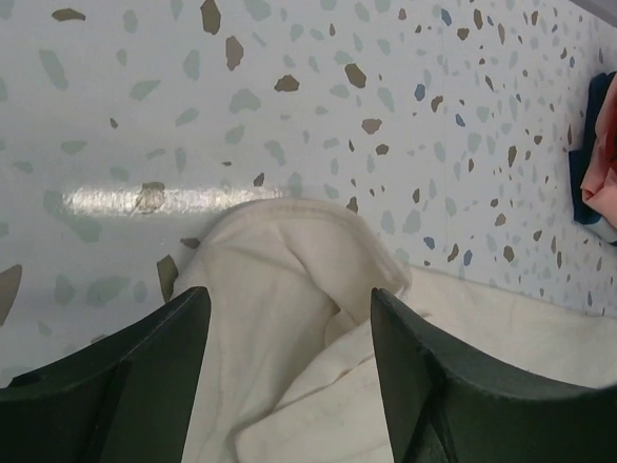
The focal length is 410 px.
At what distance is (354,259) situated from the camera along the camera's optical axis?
11.10 inches

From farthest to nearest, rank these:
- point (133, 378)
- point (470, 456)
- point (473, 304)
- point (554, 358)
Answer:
point (554, 358)
point (473, 304)
point (133, 378)
point (470, 456)

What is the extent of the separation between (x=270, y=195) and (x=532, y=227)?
12.94 inches

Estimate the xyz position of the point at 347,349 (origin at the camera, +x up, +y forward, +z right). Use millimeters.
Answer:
(-74, 258, 25)

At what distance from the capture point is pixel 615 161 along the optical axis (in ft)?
1.45

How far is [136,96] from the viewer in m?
0.22

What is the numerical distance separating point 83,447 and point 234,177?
0.20 metres

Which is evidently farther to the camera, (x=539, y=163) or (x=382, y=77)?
(x=539, y=163)

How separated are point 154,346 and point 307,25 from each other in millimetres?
251

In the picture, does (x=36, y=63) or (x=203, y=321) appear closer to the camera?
(x=203, y=321)

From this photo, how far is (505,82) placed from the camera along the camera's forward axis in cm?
41.6

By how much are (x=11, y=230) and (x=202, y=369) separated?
121 millimetres

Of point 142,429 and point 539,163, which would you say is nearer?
point 142,429

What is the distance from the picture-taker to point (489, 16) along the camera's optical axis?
15.64 inches

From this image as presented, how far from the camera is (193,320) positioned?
12.6 cm

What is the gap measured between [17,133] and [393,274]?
0.668ft

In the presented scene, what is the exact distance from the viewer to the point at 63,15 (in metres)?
0.20

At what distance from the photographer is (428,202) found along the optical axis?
1.147ft

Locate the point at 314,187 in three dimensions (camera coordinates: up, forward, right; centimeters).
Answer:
(3.0, 28.2, 0.4)

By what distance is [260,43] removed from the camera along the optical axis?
0.26 m

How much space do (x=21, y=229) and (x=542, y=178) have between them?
0.49 meters

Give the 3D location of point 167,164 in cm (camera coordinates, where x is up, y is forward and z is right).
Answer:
(3.7, 22.7, -7.8)

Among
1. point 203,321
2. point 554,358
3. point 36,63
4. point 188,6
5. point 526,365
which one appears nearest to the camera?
point 203,321
